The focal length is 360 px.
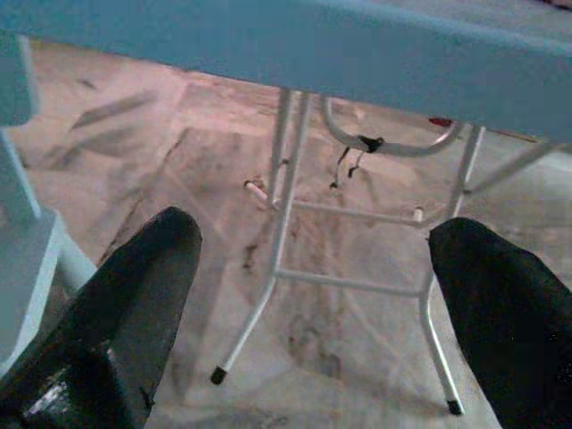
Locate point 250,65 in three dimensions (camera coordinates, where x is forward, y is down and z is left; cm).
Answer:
(16.2, -6.6, 1.6)

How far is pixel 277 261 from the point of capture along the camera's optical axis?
0.76 metres

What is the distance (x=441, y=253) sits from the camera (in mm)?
96

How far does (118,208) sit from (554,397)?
3.542ft

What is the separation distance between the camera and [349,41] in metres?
0.15

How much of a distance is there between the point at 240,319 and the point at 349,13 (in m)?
0.78

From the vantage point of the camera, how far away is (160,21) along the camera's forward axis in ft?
0.50

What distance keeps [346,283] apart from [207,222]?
1.425ft

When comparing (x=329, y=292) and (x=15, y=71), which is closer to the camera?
(x=15, y=71)

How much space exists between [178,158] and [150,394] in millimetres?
1181

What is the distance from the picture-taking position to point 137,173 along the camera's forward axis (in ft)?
3.66

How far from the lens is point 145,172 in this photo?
1120 mm

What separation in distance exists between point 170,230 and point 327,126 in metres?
0.65

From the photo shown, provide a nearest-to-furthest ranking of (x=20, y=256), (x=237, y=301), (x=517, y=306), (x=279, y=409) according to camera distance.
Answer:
(x=517, y=306)
(x=20, y=256)
(x=279, y=409)
(x=237, y=301)

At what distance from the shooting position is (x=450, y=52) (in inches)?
6.10

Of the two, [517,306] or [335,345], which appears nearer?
[517,306]

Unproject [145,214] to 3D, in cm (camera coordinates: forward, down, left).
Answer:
(100.7, 0.7, 39.6)

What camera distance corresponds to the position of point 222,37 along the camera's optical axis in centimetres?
15.5

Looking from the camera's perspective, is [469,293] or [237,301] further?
[237,301]

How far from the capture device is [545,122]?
17.4 cm

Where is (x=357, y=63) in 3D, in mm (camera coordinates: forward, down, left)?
(160, -66, -31)

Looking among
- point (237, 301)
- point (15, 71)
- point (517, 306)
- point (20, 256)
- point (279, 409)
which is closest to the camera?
point (517, 306)

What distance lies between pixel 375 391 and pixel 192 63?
0.79 meters
